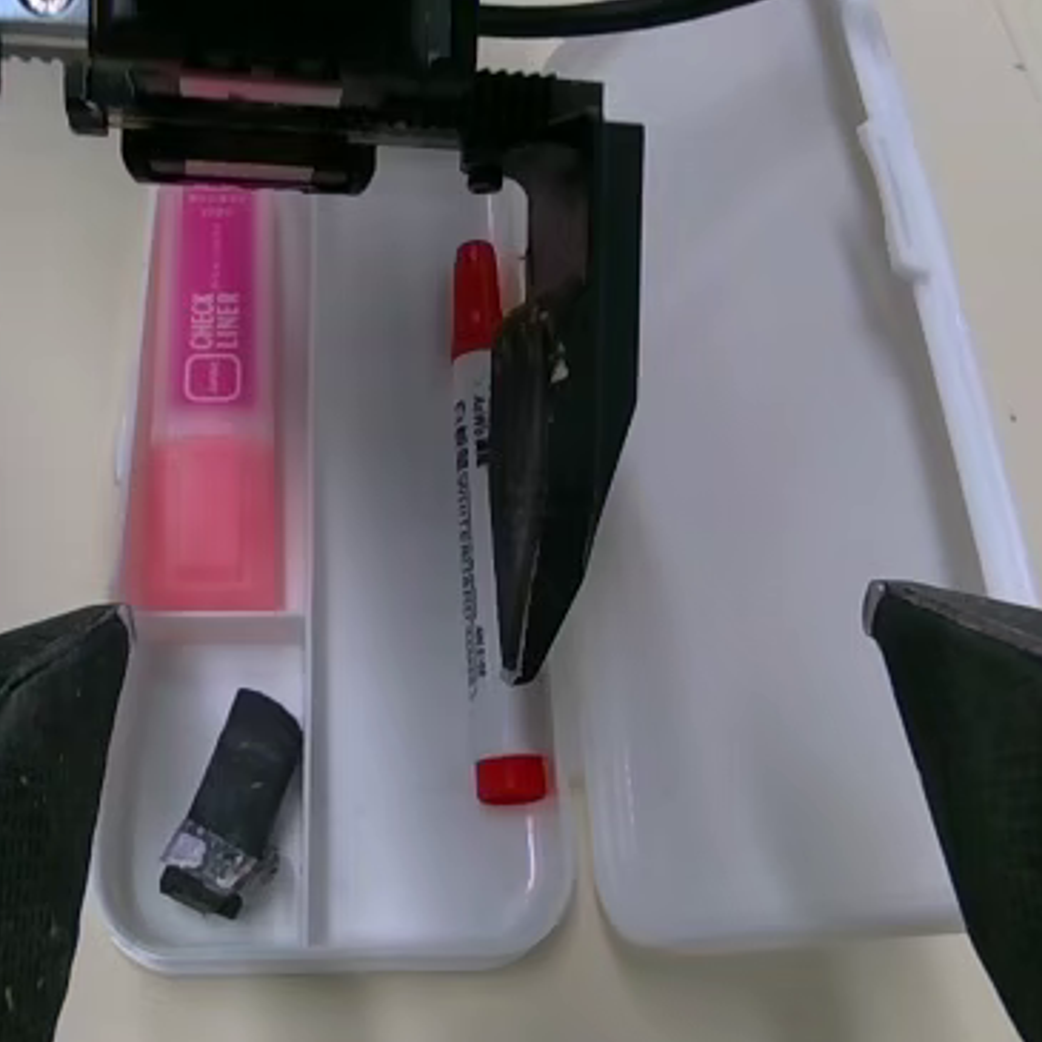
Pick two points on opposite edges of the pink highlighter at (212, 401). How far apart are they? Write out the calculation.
Real span ~ 2.7 cm
Opposite edges: (141, 401), (275, 401)
Span in pixels = 275 - 141 = 134 px
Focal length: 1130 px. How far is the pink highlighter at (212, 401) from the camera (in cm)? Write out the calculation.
Distance = focal length * real span / span in pixels = 1130 * 2.7 / 134 = 22.8 cm
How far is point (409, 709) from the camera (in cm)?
22.0
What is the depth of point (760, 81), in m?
0.197
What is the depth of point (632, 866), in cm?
20.3
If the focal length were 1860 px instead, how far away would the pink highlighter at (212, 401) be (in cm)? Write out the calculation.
Distance = focal length * real span / span in pixels = 1860 * 2.7 / 134 = 37.5 cm
